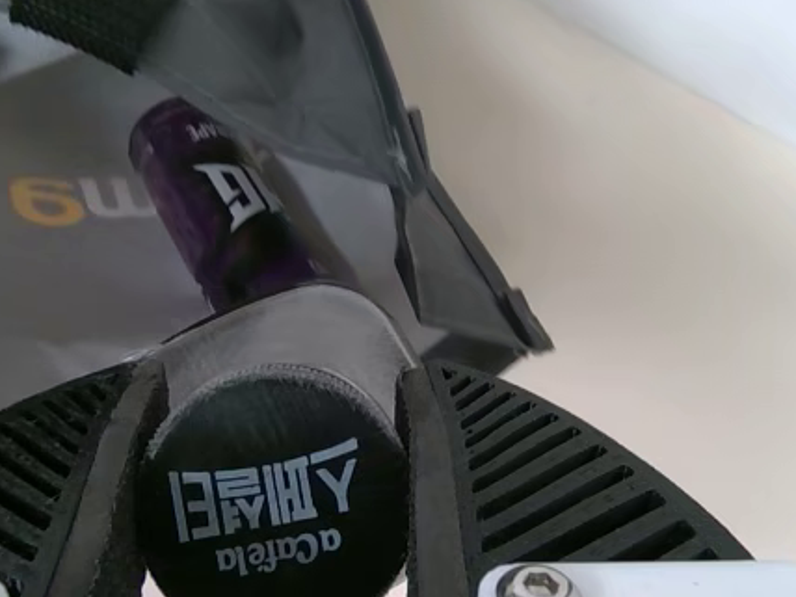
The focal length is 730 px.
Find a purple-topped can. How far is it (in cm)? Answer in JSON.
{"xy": [233, 235], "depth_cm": 33.1}
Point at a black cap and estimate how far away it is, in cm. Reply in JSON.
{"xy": [274, 480], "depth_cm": 9.8}
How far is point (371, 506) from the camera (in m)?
0.098
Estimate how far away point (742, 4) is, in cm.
36.0
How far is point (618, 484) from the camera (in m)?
0.083
